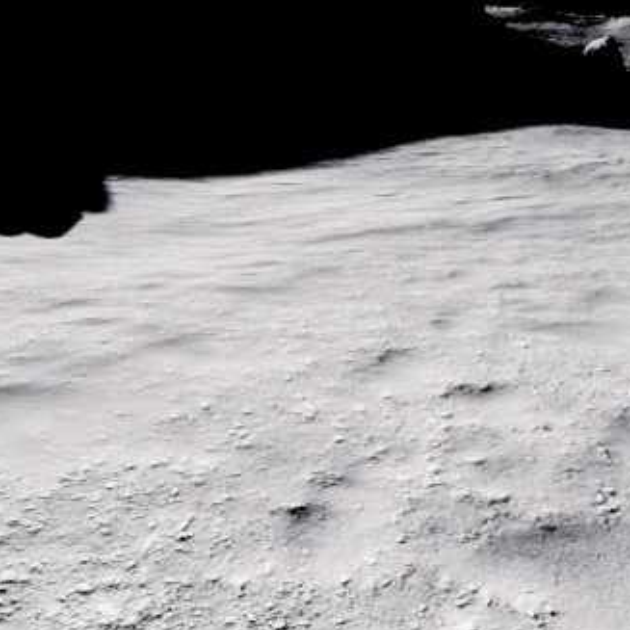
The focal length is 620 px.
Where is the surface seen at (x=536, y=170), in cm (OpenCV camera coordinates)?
(812, -539, 2228)

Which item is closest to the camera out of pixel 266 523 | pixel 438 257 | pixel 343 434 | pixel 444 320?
pixel 266 523

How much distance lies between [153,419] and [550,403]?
3161 mm

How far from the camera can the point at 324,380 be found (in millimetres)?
5583

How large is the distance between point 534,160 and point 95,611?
24865mm

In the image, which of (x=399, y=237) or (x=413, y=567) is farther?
(x=399, y=237)

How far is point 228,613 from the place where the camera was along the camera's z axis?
117 inches

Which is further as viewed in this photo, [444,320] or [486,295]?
[486,295]

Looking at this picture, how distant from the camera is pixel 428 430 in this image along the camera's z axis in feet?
15.5

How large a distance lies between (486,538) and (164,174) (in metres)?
20.4

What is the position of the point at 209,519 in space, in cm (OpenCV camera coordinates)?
(-60, 112, 362)

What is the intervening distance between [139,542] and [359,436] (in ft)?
5.83

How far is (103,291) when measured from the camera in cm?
842

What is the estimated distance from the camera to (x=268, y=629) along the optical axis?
290 centimetres

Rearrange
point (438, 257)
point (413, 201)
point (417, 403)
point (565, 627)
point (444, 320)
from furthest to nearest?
1. point (413, 201)
2. point (438, 257)
3. point (444, 320)
4. point (417, 403)
5. point (565, 627)

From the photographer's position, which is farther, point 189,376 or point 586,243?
point 586,243

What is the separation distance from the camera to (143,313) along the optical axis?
7329 millimetres

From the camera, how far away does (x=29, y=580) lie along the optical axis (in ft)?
10.1

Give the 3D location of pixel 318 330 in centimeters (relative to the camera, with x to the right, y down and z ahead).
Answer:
(4, 13, 692)

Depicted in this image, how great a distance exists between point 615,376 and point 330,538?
11.6 feet

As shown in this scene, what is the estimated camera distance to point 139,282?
913cm

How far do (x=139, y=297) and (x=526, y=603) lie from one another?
6232mm

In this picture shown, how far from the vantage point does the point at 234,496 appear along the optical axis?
3844 millimetres
